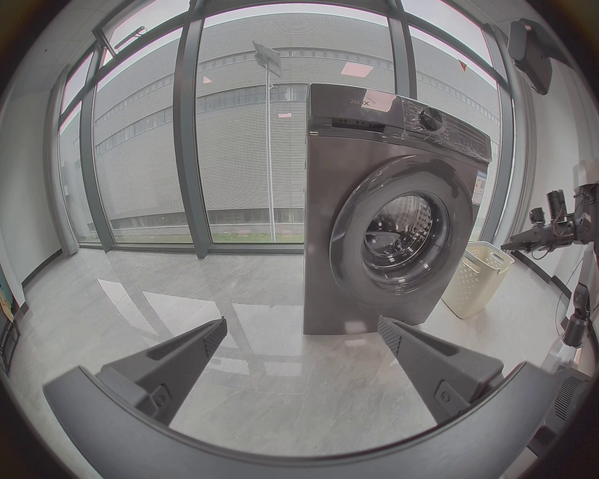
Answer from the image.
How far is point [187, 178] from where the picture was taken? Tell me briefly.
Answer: Maybe 91.0 cm.
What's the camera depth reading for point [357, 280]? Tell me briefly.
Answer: Looks like 48.2 cm.
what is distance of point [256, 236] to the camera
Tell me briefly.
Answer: Maybe 127.0 cm.
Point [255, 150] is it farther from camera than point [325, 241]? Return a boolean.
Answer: true
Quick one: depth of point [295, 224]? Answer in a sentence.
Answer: That's 122.2 cm.
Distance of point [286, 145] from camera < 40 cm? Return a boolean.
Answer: false
